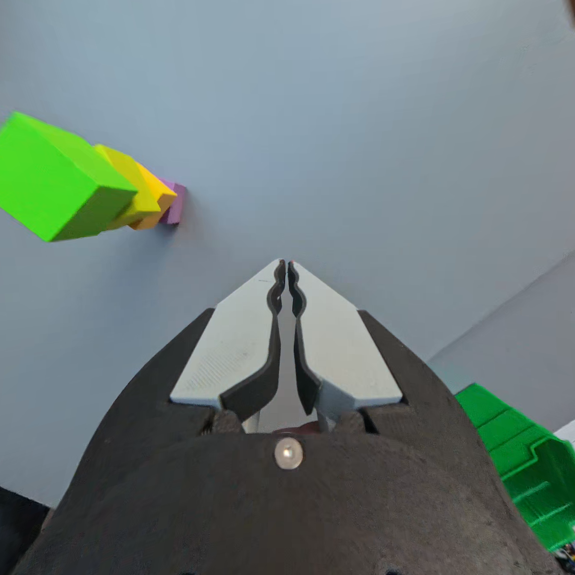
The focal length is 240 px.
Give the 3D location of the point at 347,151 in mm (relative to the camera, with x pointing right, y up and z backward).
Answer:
(42, 96, -171)

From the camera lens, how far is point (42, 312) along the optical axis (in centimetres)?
17.7

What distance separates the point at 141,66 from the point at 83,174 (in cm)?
12.4

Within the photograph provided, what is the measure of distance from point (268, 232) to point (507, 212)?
0.199 metres

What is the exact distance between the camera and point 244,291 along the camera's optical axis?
0.106m

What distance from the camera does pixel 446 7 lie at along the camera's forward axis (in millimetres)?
153

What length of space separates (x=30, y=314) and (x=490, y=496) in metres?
0.263

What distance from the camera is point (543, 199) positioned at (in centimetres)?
20.0

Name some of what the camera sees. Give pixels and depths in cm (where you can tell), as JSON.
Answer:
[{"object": "large green block", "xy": [53, 180], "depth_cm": 7.0}, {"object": "green plastic bin", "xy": [522, 460], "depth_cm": 24.8}, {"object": "bare grey table", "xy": [342, 124], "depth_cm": 16.6}, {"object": "yellow block", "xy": [134, 186], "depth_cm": 9.4}, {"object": "orange block", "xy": [163, 205]}]

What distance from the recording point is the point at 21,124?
0.066 metres

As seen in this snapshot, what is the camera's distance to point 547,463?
0.311 meters

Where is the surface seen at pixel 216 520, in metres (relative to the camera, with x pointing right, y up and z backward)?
(-0.012, -0.040, -0.041)

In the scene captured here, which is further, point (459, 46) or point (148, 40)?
point (459, 46)

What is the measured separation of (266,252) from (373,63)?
142mm

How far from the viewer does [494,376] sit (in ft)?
1.117

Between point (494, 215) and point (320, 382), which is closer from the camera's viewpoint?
point (320, 382)

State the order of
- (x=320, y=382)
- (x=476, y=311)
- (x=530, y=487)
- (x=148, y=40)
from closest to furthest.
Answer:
(x=320, y=382), (x=148, y=40), (x=476, y=311), (x=530, y=487)

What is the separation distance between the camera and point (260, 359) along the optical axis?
75 millimetres
